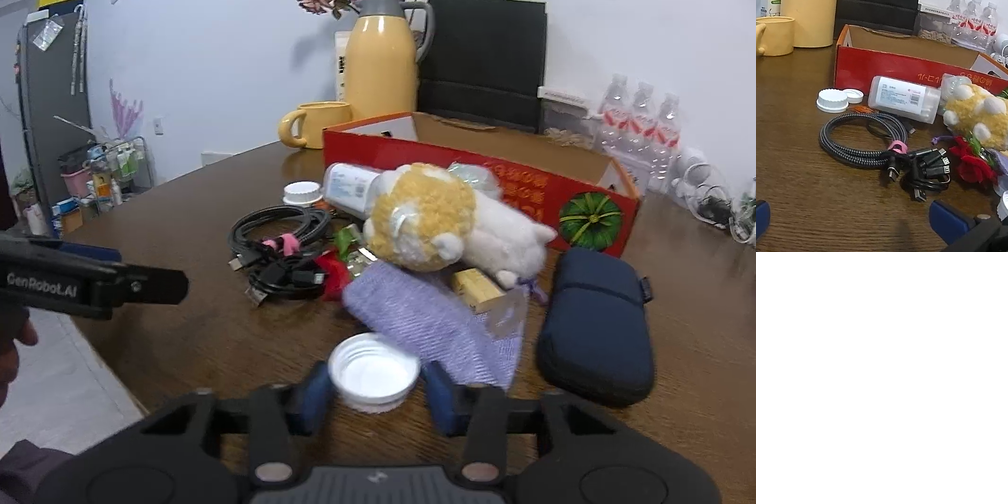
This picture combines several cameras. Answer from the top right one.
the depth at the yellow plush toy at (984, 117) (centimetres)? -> Somewhere near 21.5 centimetres.
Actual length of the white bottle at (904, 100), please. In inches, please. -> About 3.2 inches.
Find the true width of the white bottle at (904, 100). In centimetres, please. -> Just about 4.1 centimetres.
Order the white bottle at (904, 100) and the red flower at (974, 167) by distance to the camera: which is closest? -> Looks like the red flower.
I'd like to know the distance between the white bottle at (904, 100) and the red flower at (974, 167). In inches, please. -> Somewhere around 4.6 inches.
